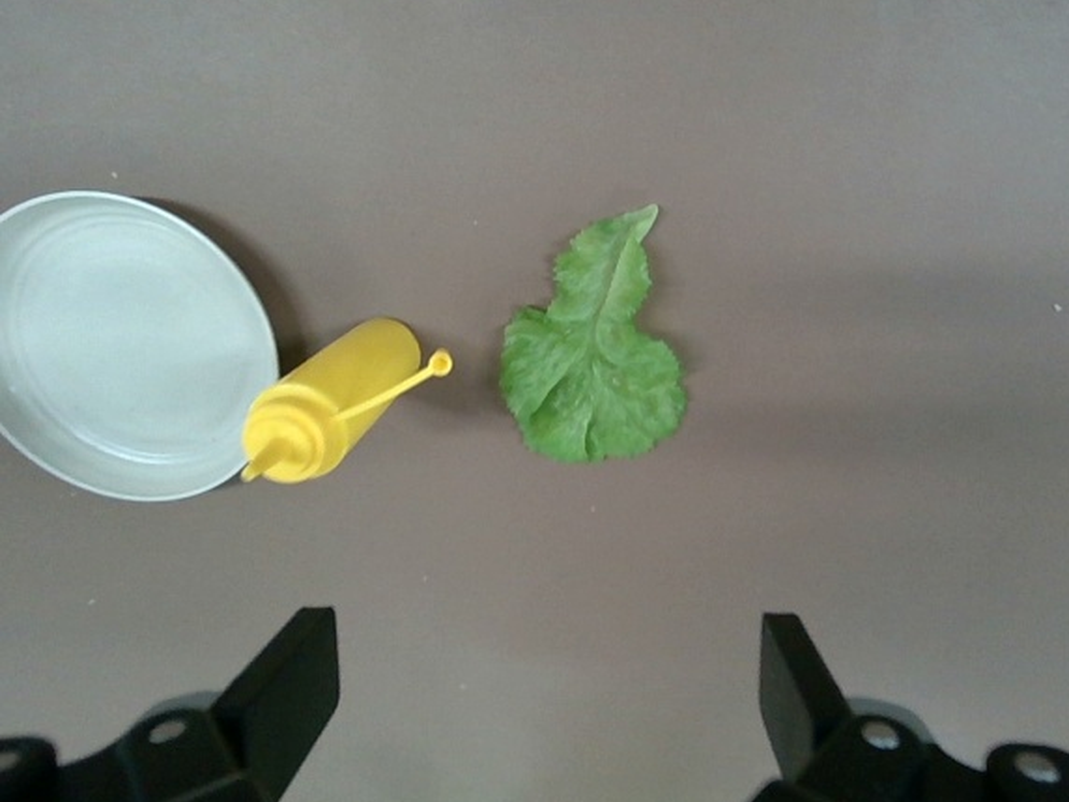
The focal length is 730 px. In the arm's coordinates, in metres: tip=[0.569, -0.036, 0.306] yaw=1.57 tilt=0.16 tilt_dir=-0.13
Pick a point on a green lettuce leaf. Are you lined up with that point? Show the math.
Green lettuce leaf: pixel (591, 386)
Going straight down, the gripper lands at: (589, 335)
Error right in the image ~ 0.000 m
Error up in the image ~ -0.034 m
Image right, in the arm's axes = (cos(yaw), sin(yaw)) = (cos(1.57), sin(1.57)) = (0.001, 1.000)
Image up, in the arm's axes = (-sin(yaw), cos(yaw)) = (-1.000, 0.001)
Move = error right * image right + error up * image up = 0.000 * (0.001, 1.000) + (-0.034) * (-1.000, 0.001) = (0.034, 0.000) m
New position = tip + move = (0.569, -0.036) + (0.034, 0.000) = (0.603, -0.036) m
Length of the move = sqrt(0.034**2 + 0.000**2) = 0.034 m
Lined up (within 0.02 m)? 0.034 >= 0.02, so no
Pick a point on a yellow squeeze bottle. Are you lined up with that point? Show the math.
Yellow squeeze bottle: pixel (305, 423)
Going straight down, the gripper lands at: (589, 335)
Error right in the image ~ -0.122 m
Error up in the image ~ -0.008 m
Image right, in the arm's axes = (cos(yaw), sin(yaw)) = (cos(1.57), sin(1.57)) = (0.001, 1.000)
Image up, in the arm's axes = (-sin(yaw), cos(yaw)) = (-1.000, 0.001)
Move = error right * image right + error up * image up = -0.122 * (0.001, 1.000) + (-0.008) * (-1.000, 0.001) = (0.008, -0.122) m
New position = tip + move = (0.569, -0.036) + (0.008, -0.122) = (0.577, -0.158) m
Length of the move = sqrt(0.008**2 + (-0.122)**2) = 0.122 m
Lined up (within 0.02 m)? 0.122 >= 0.02, so no
